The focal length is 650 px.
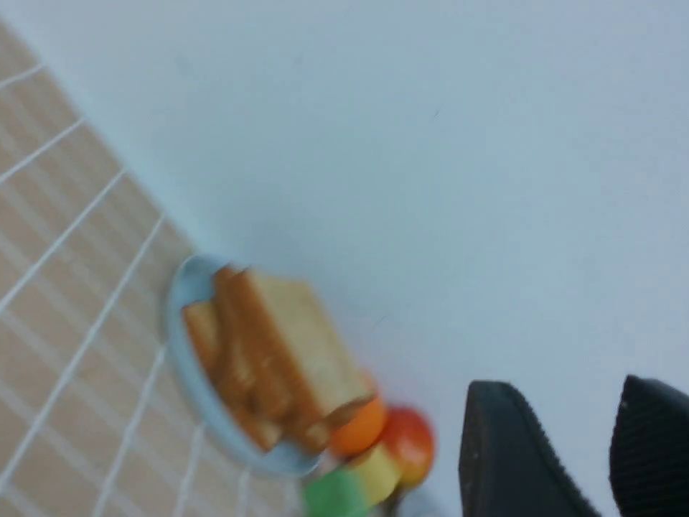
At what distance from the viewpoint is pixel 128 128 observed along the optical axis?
529 millimetres

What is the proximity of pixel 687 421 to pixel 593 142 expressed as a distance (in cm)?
48.7

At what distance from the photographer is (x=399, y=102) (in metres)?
0.529

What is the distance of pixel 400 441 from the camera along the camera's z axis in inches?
23.53

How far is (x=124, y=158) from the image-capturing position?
54.0 cm

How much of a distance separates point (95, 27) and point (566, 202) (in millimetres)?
411

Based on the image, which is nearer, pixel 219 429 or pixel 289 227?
pixel 219 429

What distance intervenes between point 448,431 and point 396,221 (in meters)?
0.244

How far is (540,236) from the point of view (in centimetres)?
58.4

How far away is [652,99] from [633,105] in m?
0.016

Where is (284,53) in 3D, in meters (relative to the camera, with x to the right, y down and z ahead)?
(-0.047, -0.160, 0.508)

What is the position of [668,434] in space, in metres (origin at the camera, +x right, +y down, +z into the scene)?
(0.049, 0.027, 0.101)

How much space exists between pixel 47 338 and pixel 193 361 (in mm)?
115

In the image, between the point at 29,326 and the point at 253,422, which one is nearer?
the point at 29,326

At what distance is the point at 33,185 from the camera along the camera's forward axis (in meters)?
0.408

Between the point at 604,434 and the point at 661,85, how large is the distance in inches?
14.21

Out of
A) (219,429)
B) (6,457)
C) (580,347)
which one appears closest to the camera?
(6,457)

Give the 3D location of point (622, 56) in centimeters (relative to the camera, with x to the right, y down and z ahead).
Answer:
(21.6, -15.8, 51.9)

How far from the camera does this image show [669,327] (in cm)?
63.0

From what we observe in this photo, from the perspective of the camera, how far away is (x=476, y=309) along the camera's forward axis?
0.614 m

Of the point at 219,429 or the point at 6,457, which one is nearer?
the point at 6,457

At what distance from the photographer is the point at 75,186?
455mm

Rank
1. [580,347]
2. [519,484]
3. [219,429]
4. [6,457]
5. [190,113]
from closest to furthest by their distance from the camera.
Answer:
[519,484]
[6,457]
[219,429]
[190,113]
[580,347]
